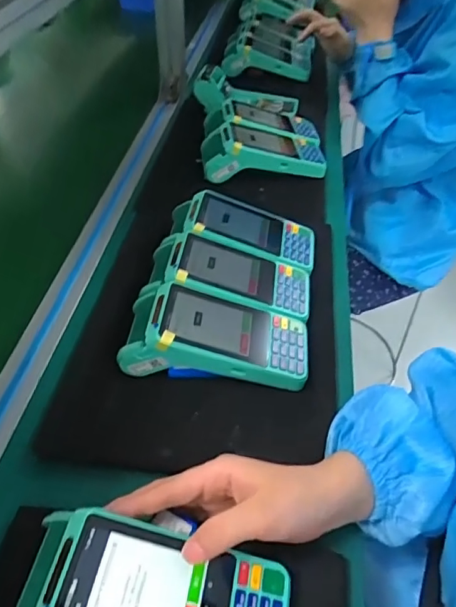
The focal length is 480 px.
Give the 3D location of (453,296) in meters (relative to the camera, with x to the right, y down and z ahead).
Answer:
(0.728, -0.021, 1.551)

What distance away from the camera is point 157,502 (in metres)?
0.319

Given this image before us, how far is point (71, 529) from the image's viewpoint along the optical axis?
0.988ft

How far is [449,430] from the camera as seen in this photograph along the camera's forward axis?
378 millimetres

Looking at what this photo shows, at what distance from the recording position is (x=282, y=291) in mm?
488

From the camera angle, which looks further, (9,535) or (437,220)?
(437,220)

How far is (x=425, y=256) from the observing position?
83.7 centimetres

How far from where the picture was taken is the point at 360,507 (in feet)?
1.109

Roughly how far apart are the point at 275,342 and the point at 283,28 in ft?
2.108

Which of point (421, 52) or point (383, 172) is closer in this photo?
point (421, 52)

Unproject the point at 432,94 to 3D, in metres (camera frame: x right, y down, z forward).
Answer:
(0.267, -0.273, 0.628)

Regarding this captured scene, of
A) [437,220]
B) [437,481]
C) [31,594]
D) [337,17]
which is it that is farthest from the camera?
[437,220]

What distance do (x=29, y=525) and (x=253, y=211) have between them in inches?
14.97

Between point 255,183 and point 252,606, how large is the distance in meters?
0.495

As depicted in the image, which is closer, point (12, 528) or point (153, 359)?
point (12, 528)

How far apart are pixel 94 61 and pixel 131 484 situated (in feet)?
3.311

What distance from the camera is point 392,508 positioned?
0.345 meters

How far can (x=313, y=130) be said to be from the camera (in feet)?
2.324

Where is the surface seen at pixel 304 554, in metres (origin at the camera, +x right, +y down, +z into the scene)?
(0.053, 0.174, 0.333)

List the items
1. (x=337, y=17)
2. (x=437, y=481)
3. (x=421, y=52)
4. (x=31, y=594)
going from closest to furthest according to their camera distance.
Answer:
(x=31, y=594) → (x=437, y=481) → (x=421, y=52) → (x=337, y=17)

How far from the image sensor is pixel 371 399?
14.88 inches

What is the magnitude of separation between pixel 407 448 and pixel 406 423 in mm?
18
